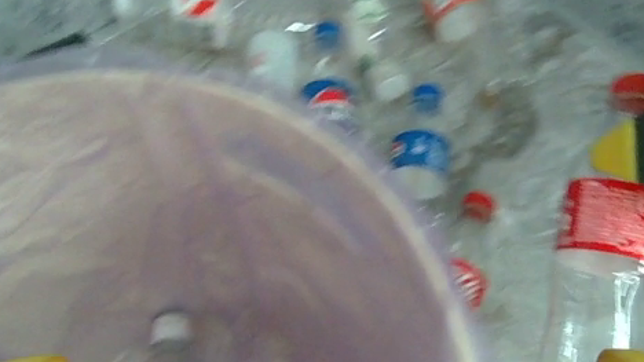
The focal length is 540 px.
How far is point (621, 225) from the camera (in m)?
0.297
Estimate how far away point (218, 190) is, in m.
0.278
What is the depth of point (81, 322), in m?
0.385
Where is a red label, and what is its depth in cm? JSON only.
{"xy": [622, 218], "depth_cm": 29.7}
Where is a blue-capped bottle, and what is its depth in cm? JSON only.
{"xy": [420, 146], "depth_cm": 49.8}
